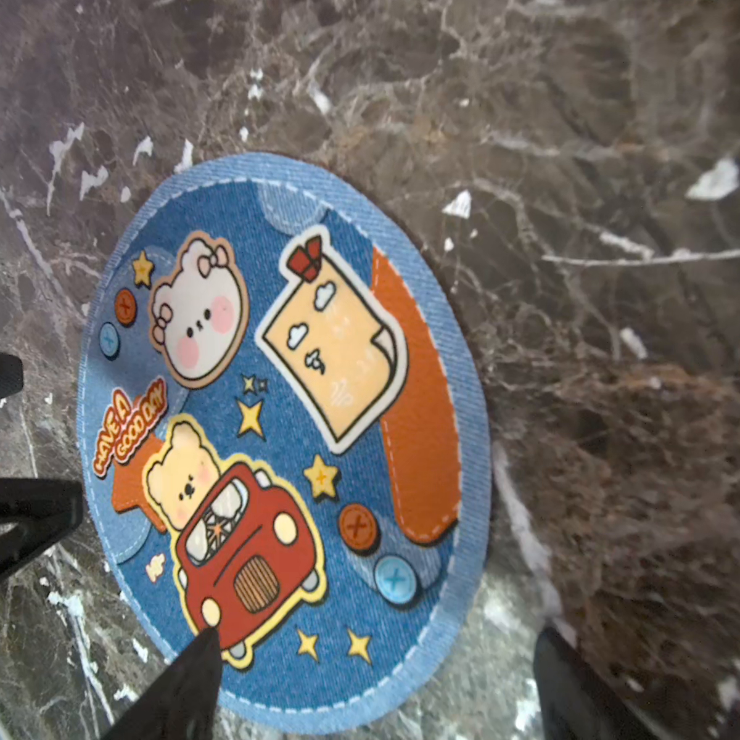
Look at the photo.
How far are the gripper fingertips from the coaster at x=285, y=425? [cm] Approx. 6.1 centimetres
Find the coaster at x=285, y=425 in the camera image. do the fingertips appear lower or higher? Lower
